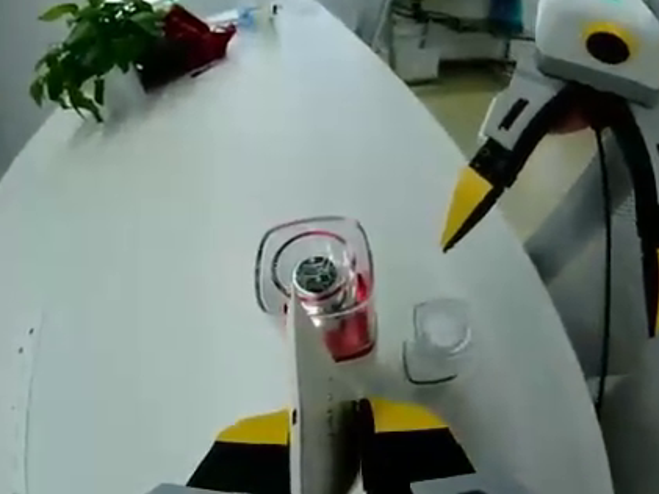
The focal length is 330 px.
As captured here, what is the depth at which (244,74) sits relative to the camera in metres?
0.640

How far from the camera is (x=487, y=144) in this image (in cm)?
16.8

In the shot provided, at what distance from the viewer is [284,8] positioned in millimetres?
1092

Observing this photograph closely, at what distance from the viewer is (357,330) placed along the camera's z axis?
13.1 cm

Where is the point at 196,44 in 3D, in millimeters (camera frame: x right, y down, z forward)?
(-338, -525, 693)

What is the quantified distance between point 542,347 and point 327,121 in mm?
401

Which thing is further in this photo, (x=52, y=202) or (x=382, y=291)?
(x=52, y=202)

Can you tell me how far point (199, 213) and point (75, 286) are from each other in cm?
19.7

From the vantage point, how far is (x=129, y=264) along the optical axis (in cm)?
34.5

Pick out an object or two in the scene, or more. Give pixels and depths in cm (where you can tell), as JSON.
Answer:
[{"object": "pump bottle", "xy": [332, 289]}, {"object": "plant", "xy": [100, 44], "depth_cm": 47.9}, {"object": "small clear-capped bottle", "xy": [437, 340]}, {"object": "tube", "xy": [321, 422]}, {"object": "white table", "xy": [122, 282], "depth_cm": 33.0}]

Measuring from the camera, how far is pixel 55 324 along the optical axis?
303 mm

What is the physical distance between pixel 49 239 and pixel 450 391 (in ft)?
1.958

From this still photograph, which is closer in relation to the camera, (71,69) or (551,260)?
(551,260)

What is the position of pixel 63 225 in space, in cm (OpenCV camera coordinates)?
(-44.0, -3.7, 42.1)

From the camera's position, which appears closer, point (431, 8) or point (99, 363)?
point (99, 363)

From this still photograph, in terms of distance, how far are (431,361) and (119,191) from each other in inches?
19.82

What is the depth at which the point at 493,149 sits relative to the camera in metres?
0.165

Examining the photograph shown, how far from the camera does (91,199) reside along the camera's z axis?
44.7 centimetres
